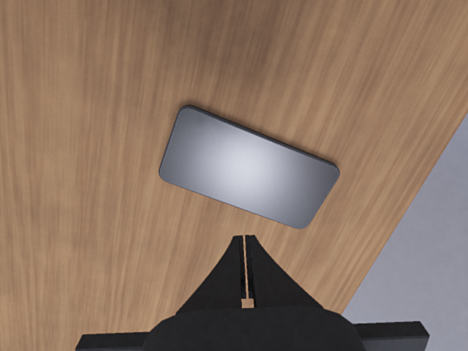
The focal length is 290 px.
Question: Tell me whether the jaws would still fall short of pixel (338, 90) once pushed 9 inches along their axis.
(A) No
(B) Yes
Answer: (A)

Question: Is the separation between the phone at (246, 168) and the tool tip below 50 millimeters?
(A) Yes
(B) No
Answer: (B)

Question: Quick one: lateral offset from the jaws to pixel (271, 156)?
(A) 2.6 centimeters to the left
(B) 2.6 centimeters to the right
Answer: (B)

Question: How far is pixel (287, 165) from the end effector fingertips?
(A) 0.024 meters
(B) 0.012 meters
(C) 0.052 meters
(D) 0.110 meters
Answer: (D)

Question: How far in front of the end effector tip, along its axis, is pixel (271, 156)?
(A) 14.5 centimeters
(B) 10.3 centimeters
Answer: (B)

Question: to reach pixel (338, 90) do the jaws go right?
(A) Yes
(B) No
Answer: (A)

